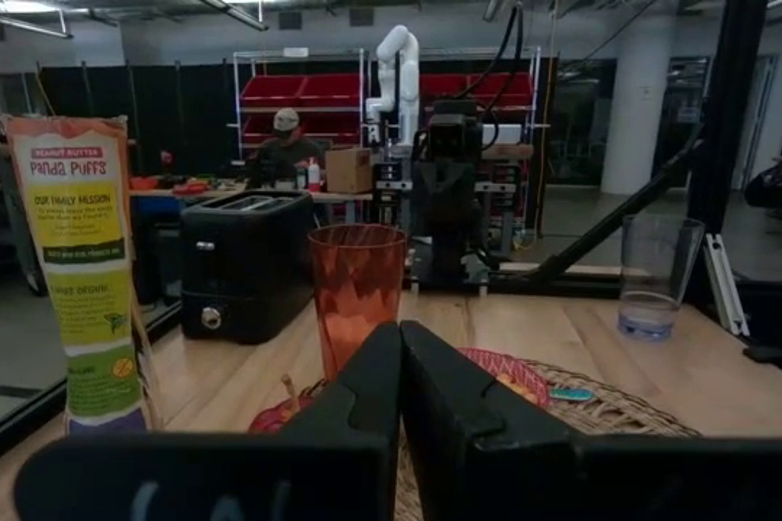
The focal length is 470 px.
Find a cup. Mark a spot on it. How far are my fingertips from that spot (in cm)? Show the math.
Where the fingertips would meet: at (407, 346), depth ≈ 11.0 cm
Cup: at (358, 251), depth ≈ 38.6 cm
Forward = object depth - fingertip depth = 38.6 - 11.0 = 27.6 cm
Right of the fingertips ≈ -1.4 cm
Down from the fingertips ≈ -3.0 cm
Total distance = sqrt(forward^2 + right^2 + down^2) = sqrt(27.6^2 + (-1.4)^2 + (-3.0)^2) = 27.8 cm
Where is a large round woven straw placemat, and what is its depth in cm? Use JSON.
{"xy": [616, 413], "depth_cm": 42.8}
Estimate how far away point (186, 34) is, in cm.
487.3
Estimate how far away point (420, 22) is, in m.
4.713
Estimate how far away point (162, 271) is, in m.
2.979
